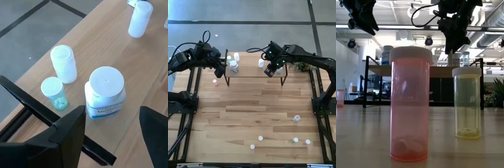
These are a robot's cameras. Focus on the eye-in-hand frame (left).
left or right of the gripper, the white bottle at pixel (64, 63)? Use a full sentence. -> To bring the tool in line with the white bottle at pixel (64, 63), nudge it left.
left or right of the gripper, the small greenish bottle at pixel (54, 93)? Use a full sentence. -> To bring the tool in line with the small greenish bottle at pixel (54, 93), nudge it left.
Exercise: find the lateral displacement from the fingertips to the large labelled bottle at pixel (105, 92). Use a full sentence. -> The left-right offset of the large labelled bottle at pixel (105, 92) with respect to the end effector is 0.6 cm left.
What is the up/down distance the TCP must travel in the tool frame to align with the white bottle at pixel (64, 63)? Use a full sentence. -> Looking through the wrist camera, the vertical separation between the gripper's forward line and the white bottle at pixel (64, 63) is 1.2 cm up.
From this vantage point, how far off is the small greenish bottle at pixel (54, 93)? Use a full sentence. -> The estimated depth of the small greenish bottle at pixel (54, 93) from the camera is 18.6 cm.
